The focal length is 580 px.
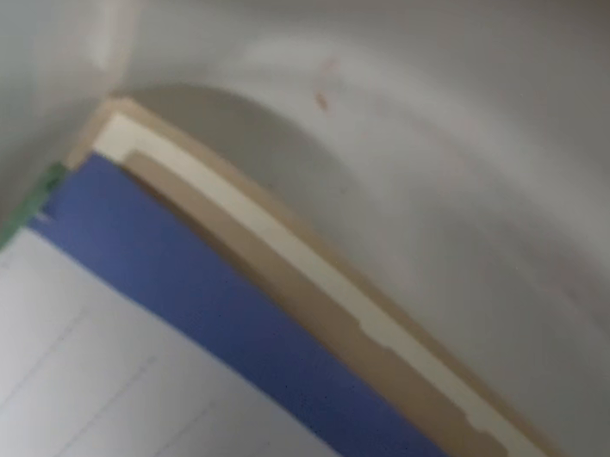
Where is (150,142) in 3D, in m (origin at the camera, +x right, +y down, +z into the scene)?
(-0.019, -0.010, 0.078)

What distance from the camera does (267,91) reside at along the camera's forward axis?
7.5 cm

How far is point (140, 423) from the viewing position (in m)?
0.087

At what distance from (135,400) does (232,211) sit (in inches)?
1.21

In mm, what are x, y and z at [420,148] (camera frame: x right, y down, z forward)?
(15, -9, 73)

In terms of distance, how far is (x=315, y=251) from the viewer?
0.078 m

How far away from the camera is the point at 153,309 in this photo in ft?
0.272

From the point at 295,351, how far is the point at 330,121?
3.0 centimetres

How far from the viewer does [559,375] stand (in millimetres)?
76

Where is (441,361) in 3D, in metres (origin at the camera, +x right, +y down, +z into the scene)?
(0.019, 0.018, 0.078)

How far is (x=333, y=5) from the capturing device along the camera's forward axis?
7.1 cm

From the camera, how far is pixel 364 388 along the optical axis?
8.1 centimetres

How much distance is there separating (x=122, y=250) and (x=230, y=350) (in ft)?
0.062

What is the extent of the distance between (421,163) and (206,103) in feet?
0.090

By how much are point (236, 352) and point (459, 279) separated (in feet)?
0.107

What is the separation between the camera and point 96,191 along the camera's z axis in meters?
0.080

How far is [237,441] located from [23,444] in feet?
0.105

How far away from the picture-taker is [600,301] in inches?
2.86
